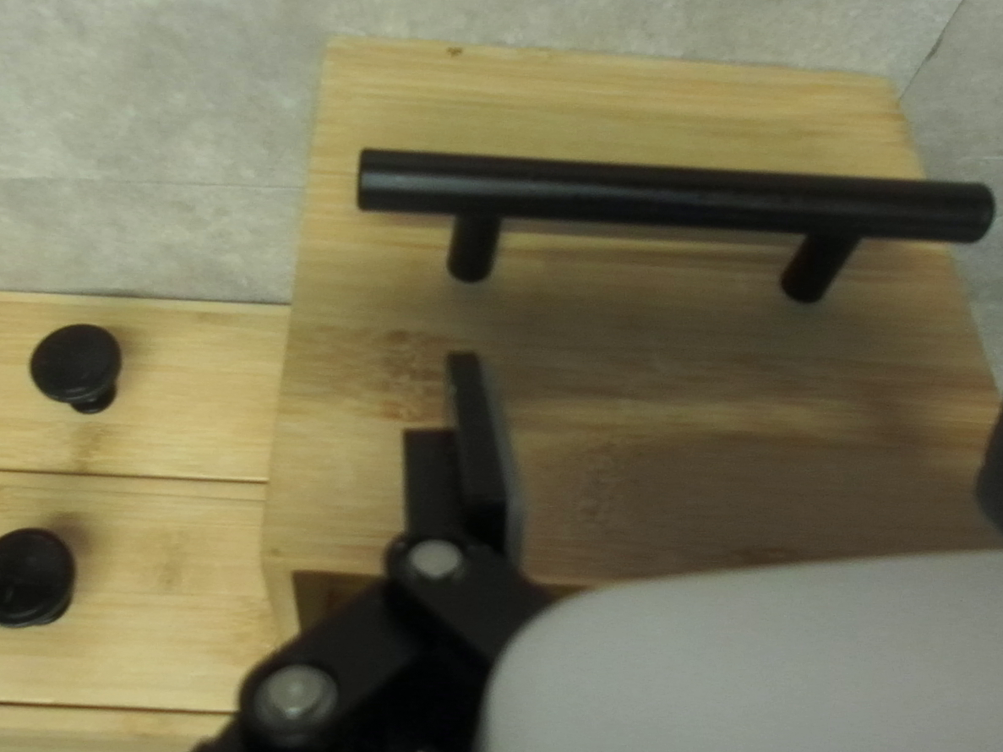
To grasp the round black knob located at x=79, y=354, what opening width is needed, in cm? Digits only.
3.0
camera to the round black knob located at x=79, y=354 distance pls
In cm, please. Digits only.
31.9
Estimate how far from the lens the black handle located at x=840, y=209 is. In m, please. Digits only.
0.184
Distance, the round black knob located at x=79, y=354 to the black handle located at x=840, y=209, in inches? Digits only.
9.7
